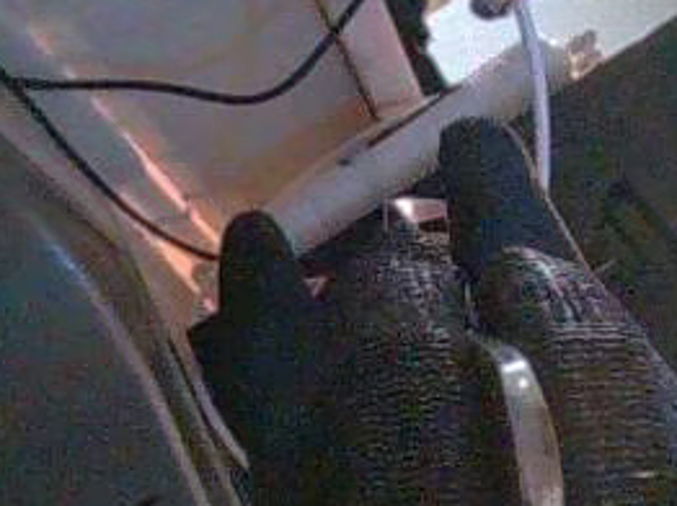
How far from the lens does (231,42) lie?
66.3 cm

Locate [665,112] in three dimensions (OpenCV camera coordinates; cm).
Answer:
(20.0, -8.6, 63.2)

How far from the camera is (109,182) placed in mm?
704

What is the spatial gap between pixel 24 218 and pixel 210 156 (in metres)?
0.219

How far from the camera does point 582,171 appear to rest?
634 mm

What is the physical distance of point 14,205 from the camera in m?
0.539

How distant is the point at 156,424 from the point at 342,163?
22.8 centimetres

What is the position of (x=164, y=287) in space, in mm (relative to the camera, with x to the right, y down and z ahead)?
(-113, 23, 687)

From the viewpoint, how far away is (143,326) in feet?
2.012

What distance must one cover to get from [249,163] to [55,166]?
0.177 metres

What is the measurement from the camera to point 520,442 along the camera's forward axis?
64 millimetres

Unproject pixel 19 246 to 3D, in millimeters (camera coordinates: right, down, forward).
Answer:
(-166, -3, 550)

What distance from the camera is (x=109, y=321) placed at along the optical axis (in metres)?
0.584

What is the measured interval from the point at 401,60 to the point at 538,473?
65.1cm

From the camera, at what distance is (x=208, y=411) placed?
626mm

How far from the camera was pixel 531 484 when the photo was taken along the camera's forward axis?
62 mm

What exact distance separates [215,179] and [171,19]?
0.160 meters

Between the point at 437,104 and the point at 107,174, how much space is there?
0.740ft
